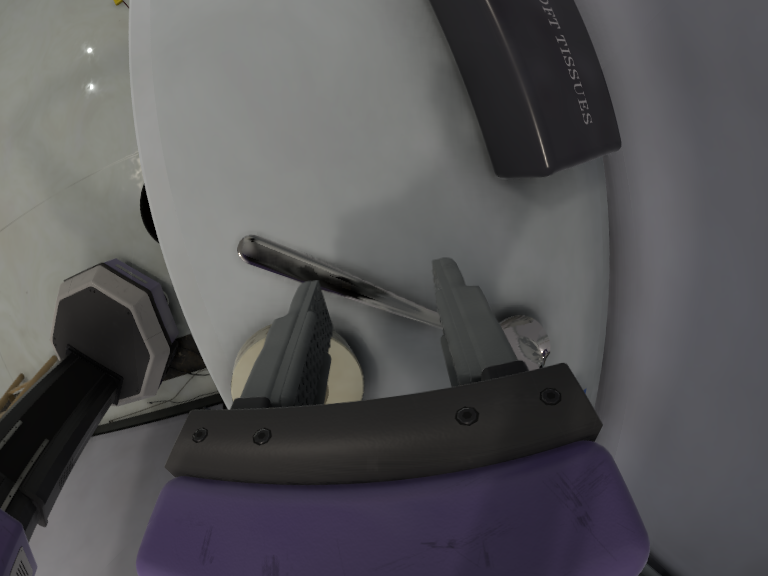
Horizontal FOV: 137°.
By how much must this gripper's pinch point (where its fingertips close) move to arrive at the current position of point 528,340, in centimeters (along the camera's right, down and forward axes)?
(13.3, 4.4, 11.5)

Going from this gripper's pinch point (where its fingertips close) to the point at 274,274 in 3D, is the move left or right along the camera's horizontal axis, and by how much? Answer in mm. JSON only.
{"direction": "left", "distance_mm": 65}

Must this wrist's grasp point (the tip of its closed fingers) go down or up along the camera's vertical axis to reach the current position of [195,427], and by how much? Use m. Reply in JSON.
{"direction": "down", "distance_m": 0.031}

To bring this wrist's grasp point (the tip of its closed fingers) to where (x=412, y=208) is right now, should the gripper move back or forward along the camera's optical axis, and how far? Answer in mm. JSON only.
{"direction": "forward", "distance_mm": 56}

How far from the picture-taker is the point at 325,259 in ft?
0.650

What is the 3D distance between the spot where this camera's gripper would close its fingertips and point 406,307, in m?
0.059

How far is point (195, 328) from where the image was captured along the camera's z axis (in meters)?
0.179

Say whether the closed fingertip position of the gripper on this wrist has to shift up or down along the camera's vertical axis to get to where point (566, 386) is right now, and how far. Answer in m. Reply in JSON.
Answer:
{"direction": "down", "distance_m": 0.017}

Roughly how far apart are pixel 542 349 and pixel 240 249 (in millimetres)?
261

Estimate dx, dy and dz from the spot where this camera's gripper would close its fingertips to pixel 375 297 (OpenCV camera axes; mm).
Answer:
(-3, 3, 50)

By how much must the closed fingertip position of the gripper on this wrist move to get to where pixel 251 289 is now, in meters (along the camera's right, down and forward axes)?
(-0.080, -0.002, 0.033)

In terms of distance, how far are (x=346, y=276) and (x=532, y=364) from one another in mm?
191

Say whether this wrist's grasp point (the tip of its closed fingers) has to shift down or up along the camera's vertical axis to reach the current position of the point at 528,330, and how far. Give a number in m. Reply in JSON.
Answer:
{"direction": "down", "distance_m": 0.034}

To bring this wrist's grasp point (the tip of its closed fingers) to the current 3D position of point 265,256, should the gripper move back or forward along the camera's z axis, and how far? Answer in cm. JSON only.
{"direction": "forward", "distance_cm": 2.9}

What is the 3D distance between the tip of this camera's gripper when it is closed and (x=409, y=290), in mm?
72

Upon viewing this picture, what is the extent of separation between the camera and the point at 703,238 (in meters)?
0.197

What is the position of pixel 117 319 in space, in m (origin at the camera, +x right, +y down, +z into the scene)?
(-0.834, 0.099, 0.759)

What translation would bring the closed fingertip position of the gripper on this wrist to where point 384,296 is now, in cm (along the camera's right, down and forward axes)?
(0.2, 0.2, 5.2)

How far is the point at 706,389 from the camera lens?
0.695 ft
